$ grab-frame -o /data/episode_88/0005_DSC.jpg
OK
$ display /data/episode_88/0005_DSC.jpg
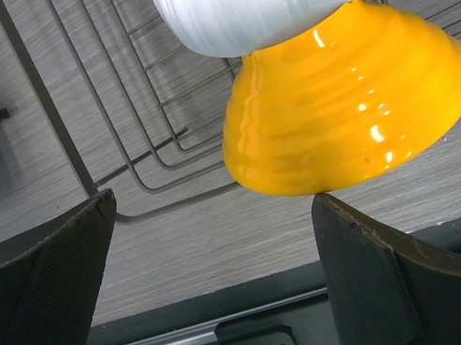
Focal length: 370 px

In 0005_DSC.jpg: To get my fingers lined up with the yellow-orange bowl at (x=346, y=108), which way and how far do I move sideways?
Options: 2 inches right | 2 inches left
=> 2 inches right
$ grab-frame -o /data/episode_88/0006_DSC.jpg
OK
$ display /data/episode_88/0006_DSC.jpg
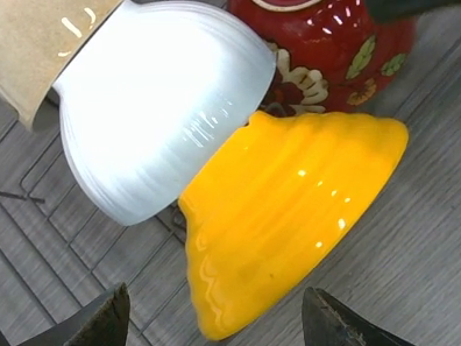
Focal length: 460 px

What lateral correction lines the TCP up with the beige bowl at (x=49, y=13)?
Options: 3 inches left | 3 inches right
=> 3 inches left
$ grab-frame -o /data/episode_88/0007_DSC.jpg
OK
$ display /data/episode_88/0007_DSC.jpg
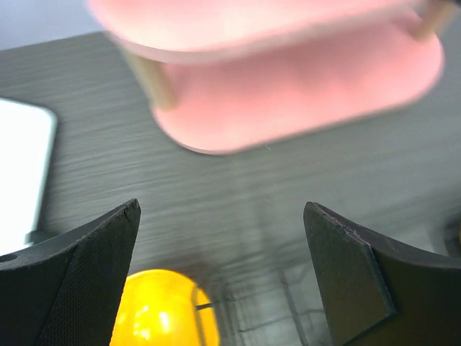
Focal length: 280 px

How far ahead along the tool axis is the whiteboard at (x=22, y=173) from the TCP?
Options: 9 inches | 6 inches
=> 6 inches
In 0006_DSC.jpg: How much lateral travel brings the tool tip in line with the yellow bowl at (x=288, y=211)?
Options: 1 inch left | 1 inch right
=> 1 inch right
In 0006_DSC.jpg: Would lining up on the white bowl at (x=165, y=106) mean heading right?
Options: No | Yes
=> No
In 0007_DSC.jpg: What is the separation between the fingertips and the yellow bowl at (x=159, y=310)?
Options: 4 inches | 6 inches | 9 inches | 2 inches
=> 9 inches
